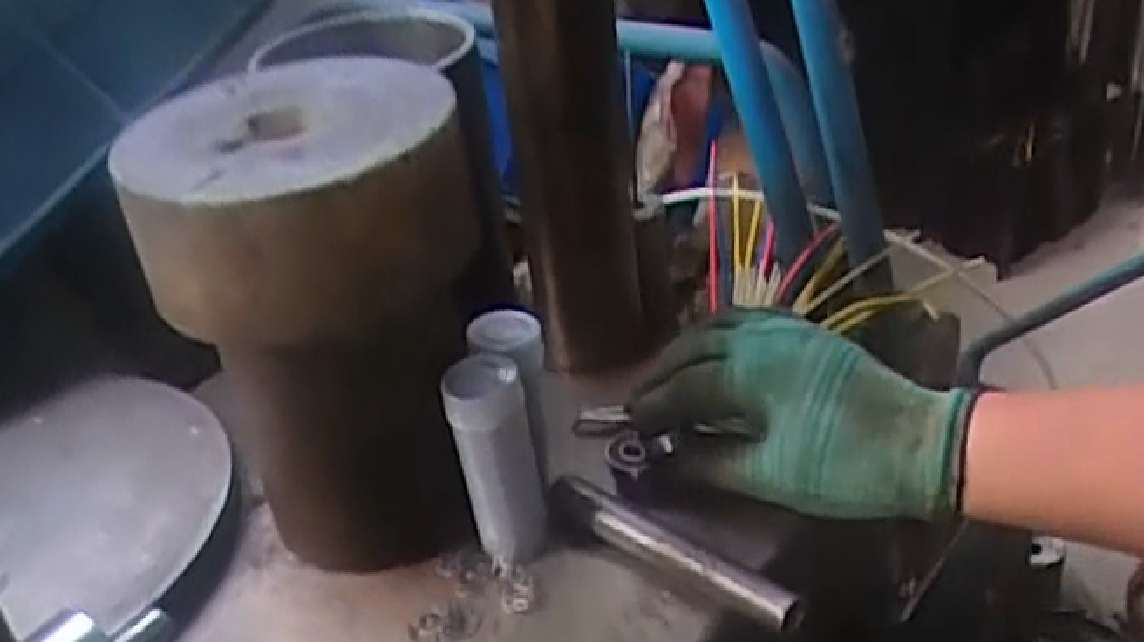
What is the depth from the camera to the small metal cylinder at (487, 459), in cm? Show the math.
Edges: (475, 354), (516, 564)
Physical size across the view ≈ 10.2 cm
Size in the image = √((516 - 475)² + (564 - 354)²) = 214 px
Focal length ≈ 1190 px
Distance = focal length · physical size / size in the image = 1190 · 10.2 / 214 = 56.7 cm
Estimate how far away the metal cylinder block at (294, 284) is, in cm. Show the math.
Edges: (322, 57), (322, 569)
Physical size across the view ≈ 24.3 cm
Size in the image = 569 - 57 = 512 px
Distance = focal length · physical size / size in the image = 1190 · 24.3 / 512 = 56.5 cm
